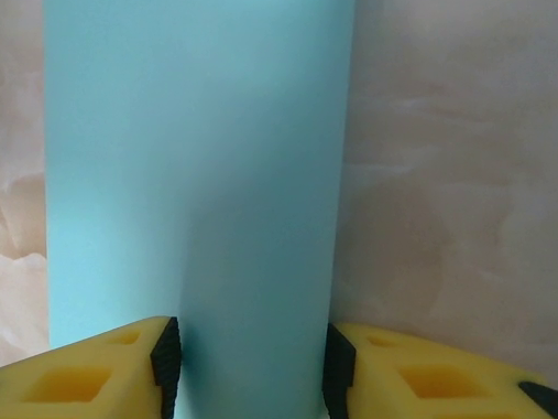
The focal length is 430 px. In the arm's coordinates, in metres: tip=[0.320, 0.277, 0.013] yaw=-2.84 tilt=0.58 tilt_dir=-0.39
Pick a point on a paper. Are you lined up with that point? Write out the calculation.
Paper: pixel (200, 22)
Where the gripper would land: (256, 337)
Error right in the picture ≈ -0.012 m
Error up in the picture ≈ 0.068 m
Picture right, in the arm's axes = (cos(yaw), sin(yaw)) = (cos(-2.84), sin(-2.84)) = (-0.955, -0.297)
Picture up, in the arm's axes = (-sin(yaw), cos(yaw)) = (0.297, -0.955)
Move = error right × picture right + error up × picture up = -0.012 × (-0.955, -0.297) + 0.068 × (0.297, -0.955) = (0.032, -0.061) m
Target = tip + move = (0.320, 0.277) + (0.032, -0.061) = (0.352, 0.216) m
Length of the move = √(0.032² + (-0.061)²) = 0.069 m
Lined up (within 0.02 m)? 0.069 ≥ 0.02, so no
